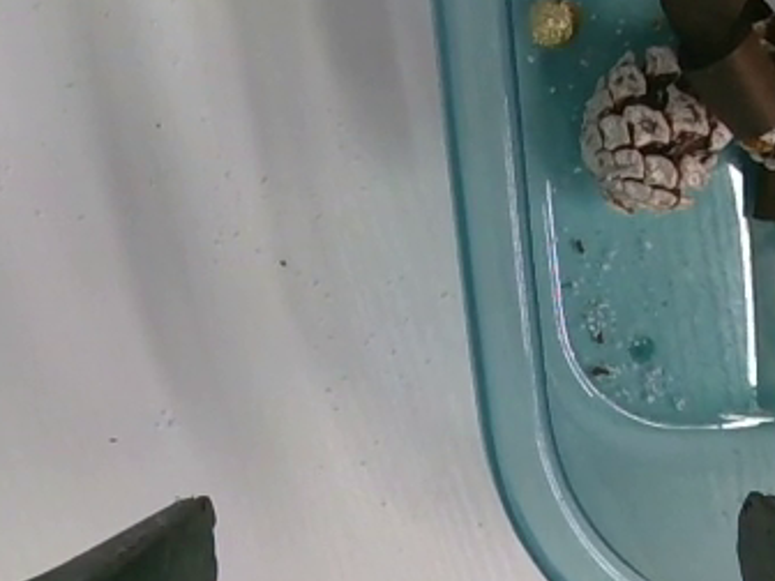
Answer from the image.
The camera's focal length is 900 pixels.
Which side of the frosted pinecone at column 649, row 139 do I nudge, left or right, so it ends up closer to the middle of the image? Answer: Right.
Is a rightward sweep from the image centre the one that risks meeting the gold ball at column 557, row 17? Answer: Yes.
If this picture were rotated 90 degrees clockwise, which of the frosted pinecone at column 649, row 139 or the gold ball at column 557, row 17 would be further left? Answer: The frosted pinecone.
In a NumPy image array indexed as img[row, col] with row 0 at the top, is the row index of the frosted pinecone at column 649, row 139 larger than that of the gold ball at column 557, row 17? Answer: Yes.
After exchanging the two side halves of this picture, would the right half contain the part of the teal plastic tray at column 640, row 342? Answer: No.
